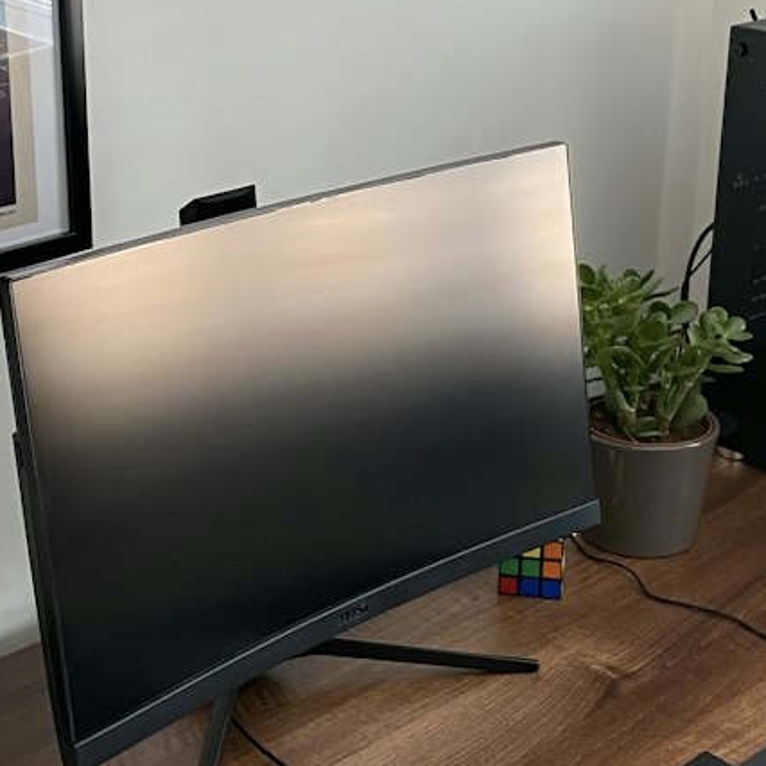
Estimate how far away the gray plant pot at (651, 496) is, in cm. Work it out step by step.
Opposite edges: (714, 420), (591, 546)
Real size: about 17.1 cm
Size in the image = sqrt((714 - 591)^2 + (546 - 420)^2) = 176 px
Focal length: about 1740 px
Distance = focal length * real size / size in the image = 1740 * 17.1 / 176 = 169.1 cm
